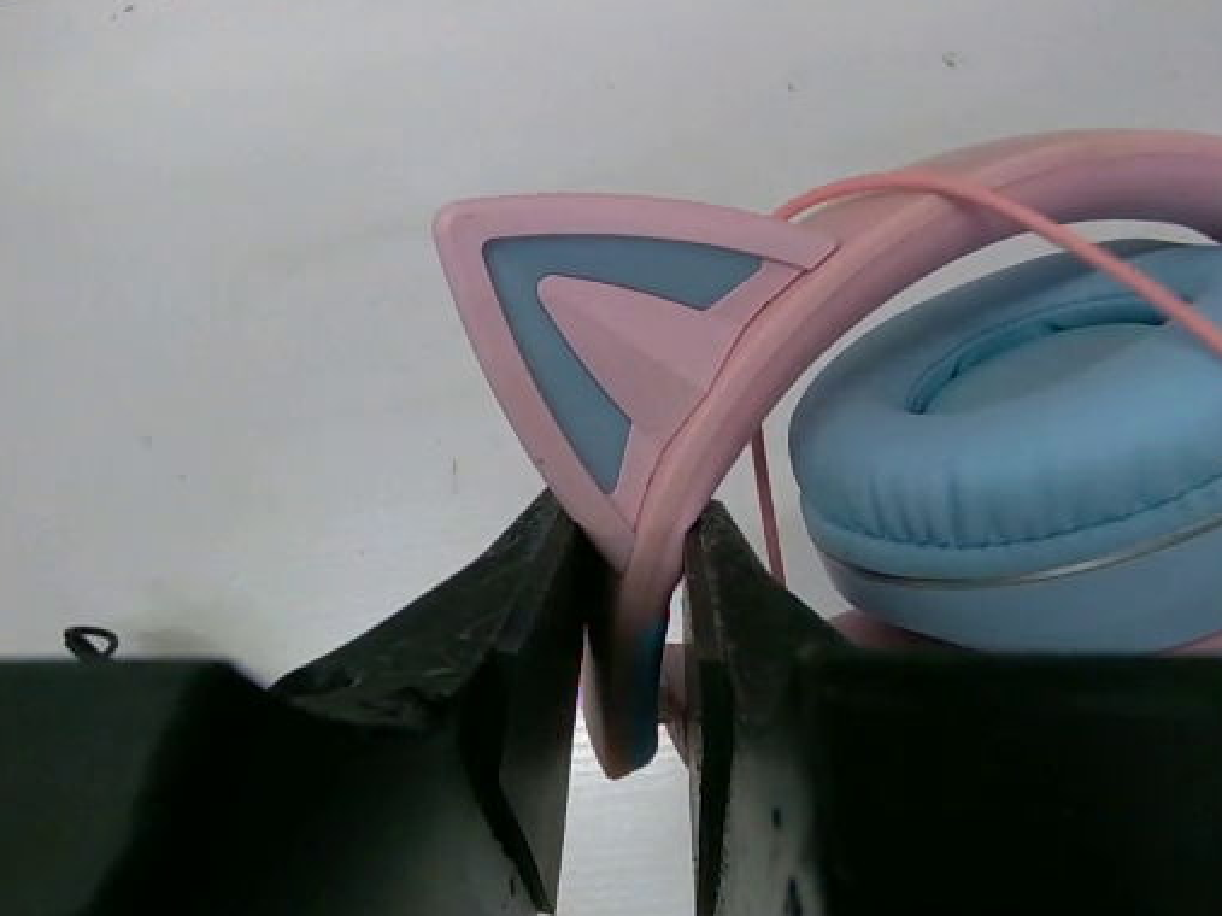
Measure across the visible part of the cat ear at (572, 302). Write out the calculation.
True span ≈ 4.0 cm
Edges: (439, 214), (705, 390)
Span in the image = √((705 − 439)² + (390 − 214)²) = 319 px
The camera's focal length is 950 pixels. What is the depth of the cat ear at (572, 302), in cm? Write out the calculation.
Depth = focal length × true span ÷ span in the image = 950 × 4.0 ÷ 319 = 11.9 cm
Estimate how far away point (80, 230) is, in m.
0.49
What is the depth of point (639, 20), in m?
0.50
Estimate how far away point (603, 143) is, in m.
0.48
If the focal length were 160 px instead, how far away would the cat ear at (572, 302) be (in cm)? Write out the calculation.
Depth = focal length × true span ÷ span in the image = 160 × 4.0 ÷ 319 = 2.0 cm
